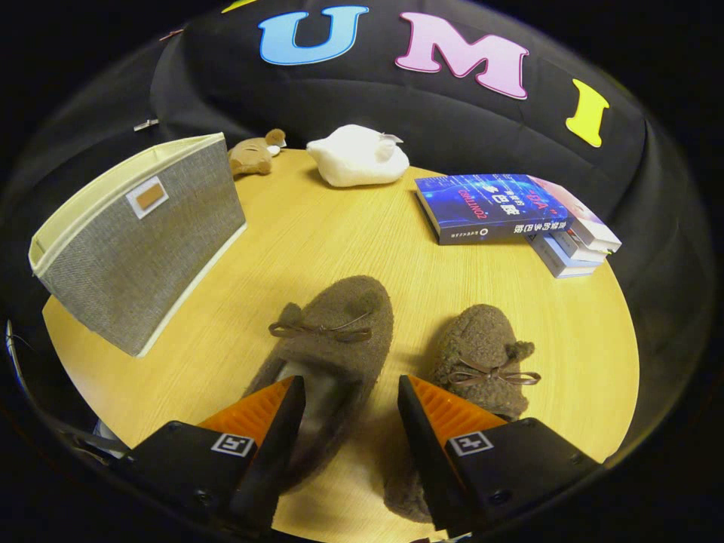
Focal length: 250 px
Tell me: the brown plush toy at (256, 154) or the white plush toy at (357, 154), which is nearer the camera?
The white plush toy
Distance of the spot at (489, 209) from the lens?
13.8 inches
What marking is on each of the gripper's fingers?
Each finger has a square black-and-white marker on it.
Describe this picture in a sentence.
A two-fingered gripper is held over a pair of fuzzy brown shoes on a round wooden table, with a fabric bin, plush toys, books and large colourful letters beyond them.
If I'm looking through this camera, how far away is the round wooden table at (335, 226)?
14.5 inches
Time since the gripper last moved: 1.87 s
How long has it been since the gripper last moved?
1.87 s
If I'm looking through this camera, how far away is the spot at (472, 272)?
12.7 inches
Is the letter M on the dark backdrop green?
No, the letter M is pink.
